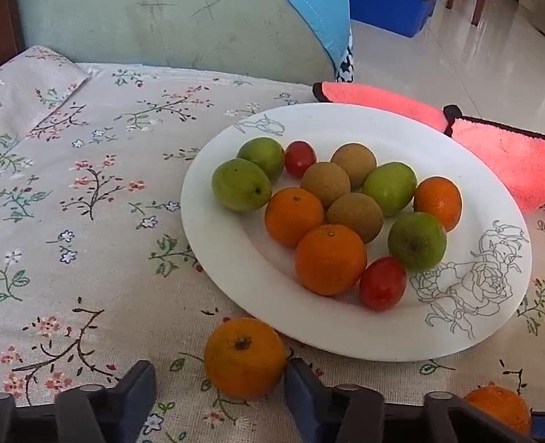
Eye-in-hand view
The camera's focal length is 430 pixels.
distance from camera to point <325, 149> = 11.2 in
camera range to point <271, 428> = 6.0 in
camera depth of point <200, 112> = 13.1 in
